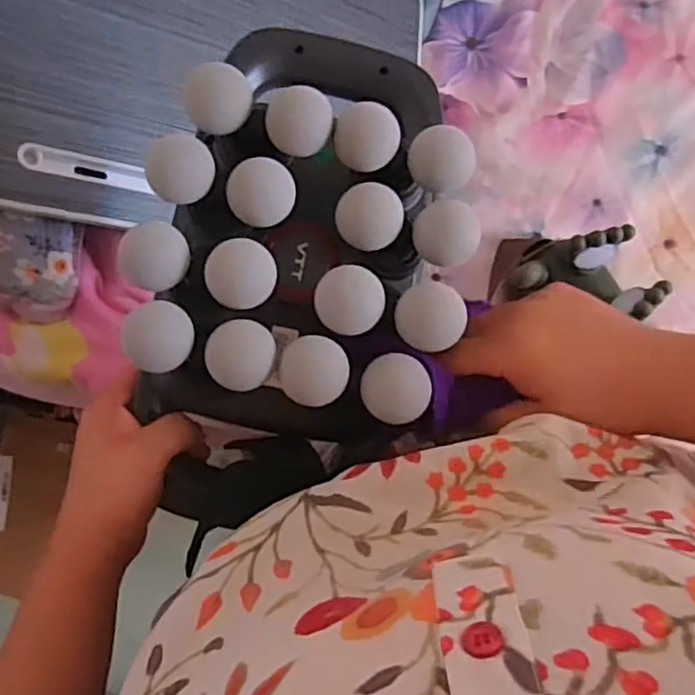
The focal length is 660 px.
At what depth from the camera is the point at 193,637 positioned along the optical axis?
0.266 meters

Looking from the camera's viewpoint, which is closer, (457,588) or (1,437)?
(457,588)

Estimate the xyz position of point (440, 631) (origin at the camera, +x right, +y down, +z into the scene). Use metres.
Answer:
(0.027, 0.083, 0.199)

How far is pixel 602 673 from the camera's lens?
17.8cm

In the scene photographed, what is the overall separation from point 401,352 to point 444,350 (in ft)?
0.078

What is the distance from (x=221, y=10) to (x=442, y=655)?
639mm

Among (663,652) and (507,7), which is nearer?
(663,652)

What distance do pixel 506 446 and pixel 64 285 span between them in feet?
1.463

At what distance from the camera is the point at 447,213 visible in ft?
1.128

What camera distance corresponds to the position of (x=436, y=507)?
0.305m

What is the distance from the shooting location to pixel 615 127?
781 millimetres

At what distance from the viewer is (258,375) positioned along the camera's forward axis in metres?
0.320

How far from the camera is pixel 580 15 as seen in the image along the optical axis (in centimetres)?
79.1

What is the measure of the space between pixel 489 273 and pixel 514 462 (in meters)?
0.480

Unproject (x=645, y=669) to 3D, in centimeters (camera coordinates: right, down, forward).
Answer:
(7.6, 8.2, 17.7)

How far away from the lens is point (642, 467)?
31.1cm

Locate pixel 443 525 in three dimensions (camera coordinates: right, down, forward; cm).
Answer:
(4.1, 7.7, 29.2)

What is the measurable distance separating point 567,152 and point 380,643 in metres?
0.705

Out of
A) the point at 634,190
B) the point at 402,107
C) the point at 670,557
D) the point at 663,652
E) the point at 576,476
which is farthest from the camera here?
the point at 634,190

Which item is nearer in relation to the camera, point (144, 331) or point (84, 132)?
point (144, 331)

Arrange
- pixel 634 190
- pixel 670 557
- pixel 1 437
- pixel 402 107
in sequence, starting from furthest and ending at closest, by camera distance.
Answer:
pixel 1 437
pixel 634 190
pixel 402 107
pixel 670 557

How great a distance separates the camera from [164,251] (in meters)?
0.314

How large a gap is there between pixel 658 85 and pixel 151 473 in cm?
73.5
